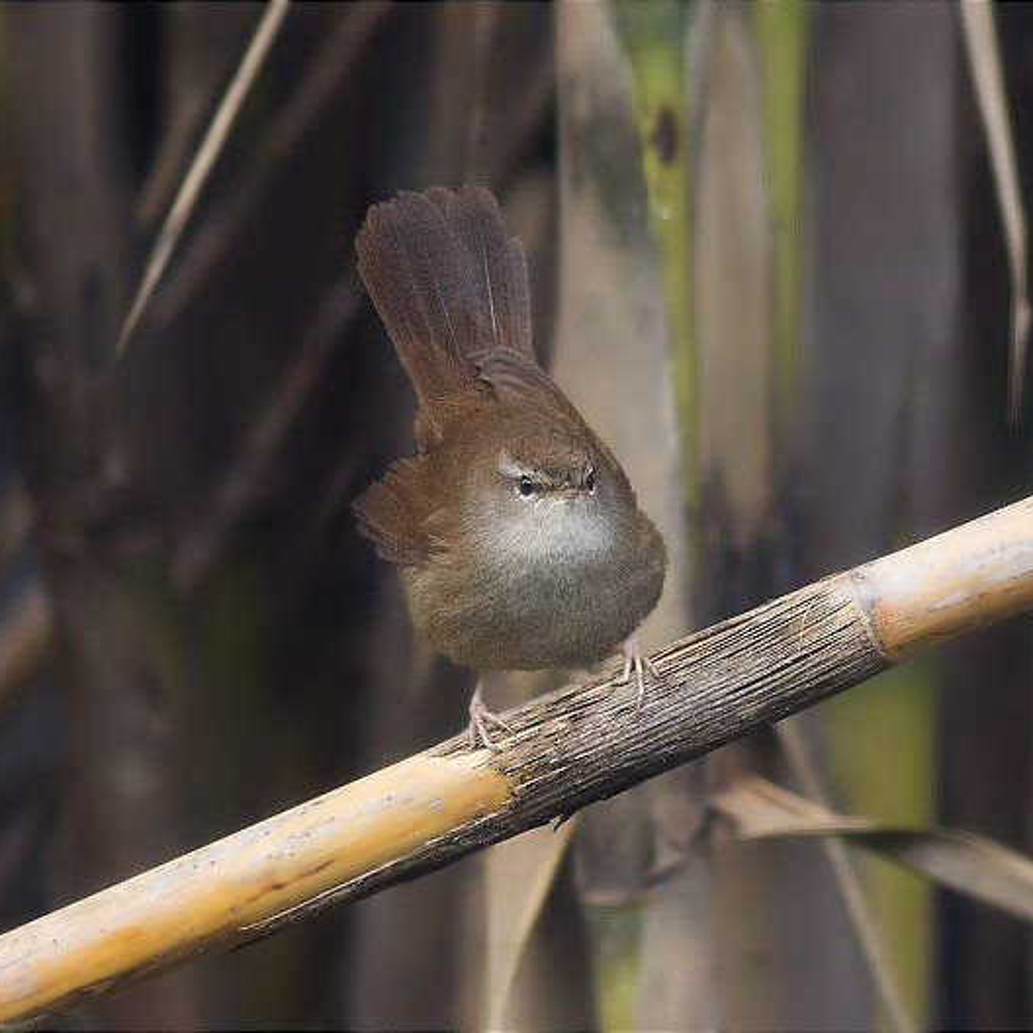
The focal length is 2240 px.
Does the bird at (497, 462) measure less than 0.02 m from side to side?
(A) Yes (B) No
B
